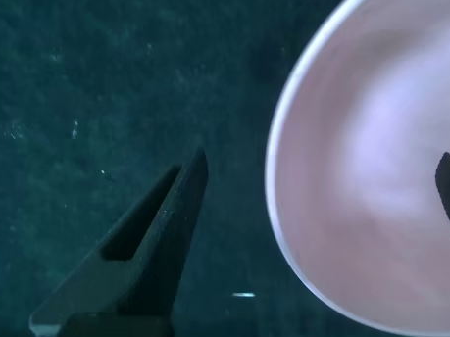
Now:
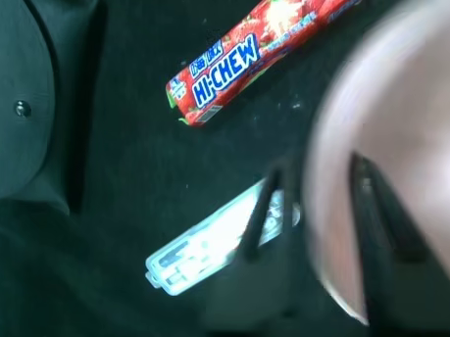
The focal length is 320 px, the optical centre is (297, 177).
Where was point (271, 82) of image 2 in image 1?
out of view
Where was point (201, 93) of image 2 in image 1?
out of view
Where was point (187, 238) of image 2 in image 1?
out of view
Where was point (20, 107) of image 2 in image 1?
out of view
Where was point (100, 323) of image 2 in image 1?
out of view
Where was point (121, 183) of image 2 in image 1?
out of view
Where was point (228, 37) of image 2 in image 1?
out of view
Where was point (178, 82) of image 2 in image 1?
out of view
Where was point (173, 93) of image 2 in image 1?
out of view
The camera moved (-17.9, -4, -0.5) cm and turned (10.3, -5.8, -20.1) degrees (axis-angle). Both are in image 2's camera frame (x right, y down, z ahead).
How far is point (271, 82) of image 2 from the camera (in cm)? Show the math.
Same point in image 1: out of view, so can't triangulate
Depth by eye ≈ 19.5 cm
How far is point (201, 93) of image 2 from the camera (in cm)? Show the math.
Same point in image 1: out of view, so can't triangulate
Depth by eye ≈ 18.6 cm
